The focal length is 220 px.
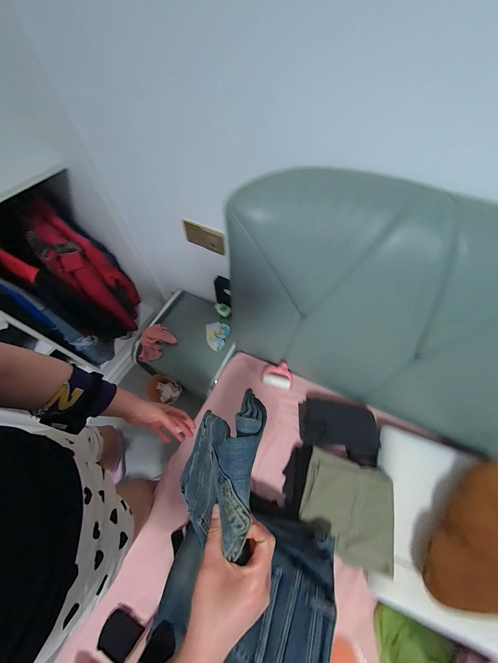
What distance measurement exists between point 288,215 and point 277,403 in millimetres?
601

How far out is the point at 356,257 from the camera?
0.433 metres

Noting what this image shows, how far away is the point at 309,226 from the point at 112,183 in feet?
2.412

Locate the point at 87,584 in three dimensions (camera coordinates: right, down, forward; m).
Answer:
(-0.273, 0.428, 0.366)

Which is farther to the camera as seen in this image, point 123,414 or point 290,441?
point 290,441

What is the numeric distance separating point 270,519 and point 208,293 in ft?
3.822

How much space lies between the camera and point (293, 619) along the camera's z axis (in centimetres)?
41.0

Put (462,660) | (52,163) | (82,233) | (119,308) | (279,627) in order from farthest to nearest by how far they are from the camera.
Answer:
1. (119,308)
2. (82,233)
3. (52,163)
4. (462,660)
5. (279,627)

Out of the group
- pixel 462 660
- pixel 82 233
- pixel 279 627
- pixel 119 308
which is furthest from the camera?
pixel 119 308

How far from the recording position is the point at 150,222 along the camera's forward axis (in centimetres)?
93.7

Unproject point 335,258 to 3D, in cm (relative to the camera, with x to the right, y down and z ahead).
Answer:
(17.9, -15.1, 44.8)

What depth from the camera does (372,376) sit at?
0.609 m

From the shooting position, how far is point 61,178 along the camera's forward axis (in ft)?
2.523

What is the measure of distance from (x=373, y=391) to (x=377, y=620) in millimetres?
527

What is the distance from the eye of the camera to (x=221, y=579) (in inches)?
9.45

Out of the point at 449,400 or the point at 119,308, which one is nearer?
the point at 449,400

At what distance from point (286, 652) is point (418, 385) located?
1.962 ft

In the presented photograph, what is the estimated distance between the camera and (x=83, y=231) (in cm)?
102.3

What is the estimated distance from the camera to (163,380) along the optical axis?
1.178m

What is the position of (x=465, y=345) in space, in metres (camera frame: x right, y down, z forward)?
(0.443, 0.028, 0.443)

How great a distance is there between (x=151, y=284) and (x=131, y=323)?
288 mm

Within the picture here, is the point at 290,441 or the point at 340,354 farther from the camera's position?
the point at 290,441

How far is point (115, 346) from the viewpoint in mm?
1319
